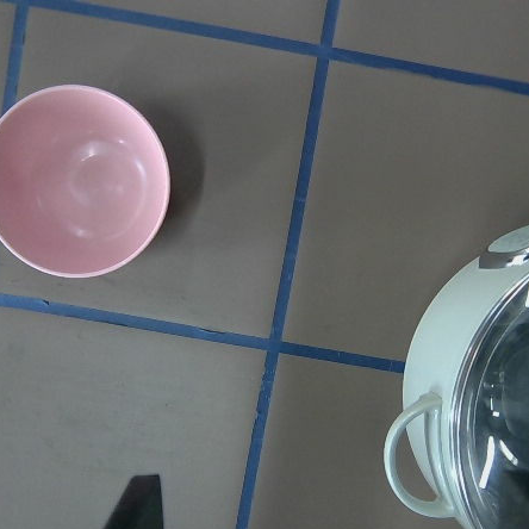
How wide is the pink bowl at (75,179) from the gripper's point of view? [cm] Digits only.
13.4
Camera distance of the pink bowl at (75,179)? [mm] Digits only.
434
